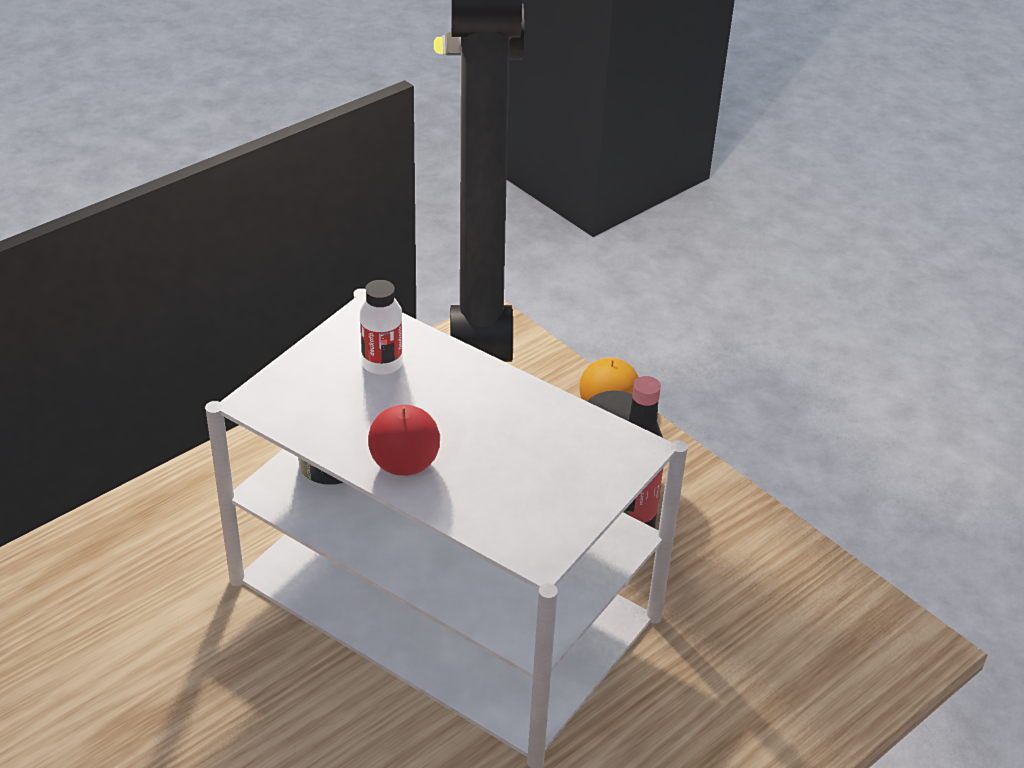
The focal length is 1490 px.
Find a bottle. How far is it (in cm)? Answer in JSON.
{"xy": [381, 329], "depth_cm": 154.3}
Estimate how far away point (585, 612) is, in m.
1.518
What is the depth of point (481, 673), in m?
1.619
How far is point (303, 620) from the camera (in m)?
1.673
